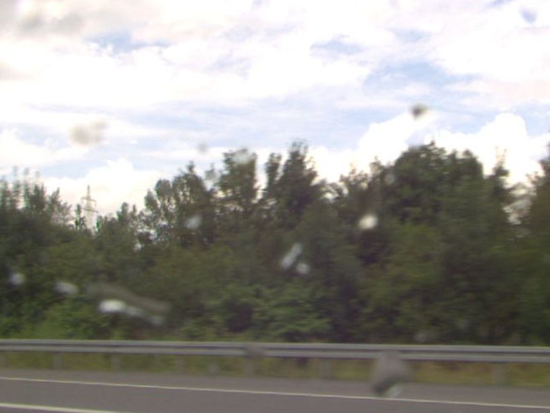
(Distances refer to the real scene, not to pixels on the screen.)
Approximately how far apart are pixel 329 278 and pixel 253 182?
18401 mm

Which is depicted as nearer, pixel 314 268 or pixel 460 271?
pixel 460 271

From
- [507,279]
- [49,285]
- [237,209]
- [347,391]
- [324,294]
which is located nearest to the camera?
[347,391]

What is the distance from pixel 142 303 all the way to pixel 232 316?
15.8ft

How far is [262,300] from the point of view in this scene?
31467 millimetres

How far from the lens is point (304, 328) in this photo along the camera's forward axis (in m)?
28.9

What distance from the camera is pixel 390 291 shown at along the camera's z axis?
94.2 feet

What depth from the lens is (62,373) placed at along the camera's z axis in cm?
2045

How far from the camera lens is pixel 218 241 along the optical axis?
4493cm

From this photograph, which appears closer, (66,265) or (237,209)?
(66,265)

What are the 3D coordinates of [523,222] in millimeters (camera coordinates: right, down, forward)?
(8873, 554, 29535)

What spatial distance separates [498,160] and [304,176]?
35.4 feet

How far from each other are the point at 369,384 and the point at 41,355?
46.3 feet

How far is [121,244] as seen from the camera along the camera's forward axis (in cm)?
3651

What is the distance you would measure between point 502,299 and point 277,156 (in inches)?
930

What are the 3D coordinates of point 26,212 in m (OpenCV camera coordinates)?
(-11.98, 0.32, 40.44)

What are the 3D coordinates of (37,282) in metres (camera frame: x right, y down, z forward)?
(-10.98, 3.39, 38.42)

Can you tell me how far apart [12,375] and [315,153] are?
3050 cm

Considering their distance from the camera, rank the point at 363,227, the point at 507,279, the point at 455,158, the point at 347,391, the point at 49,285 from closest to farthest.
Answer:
1. the point at 347,391
2. the point at 507,279
3. the point at 363,227
4. the point at 49,285
5. the point at 455,158

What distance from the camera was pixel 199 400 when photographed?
45.6 feet

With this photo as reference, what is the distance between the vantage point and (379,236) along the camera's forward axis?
35246 millimetres

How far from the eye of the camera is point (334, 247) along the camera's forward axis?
3131 centimetres

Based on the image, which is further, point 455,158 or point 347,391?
point 455,158
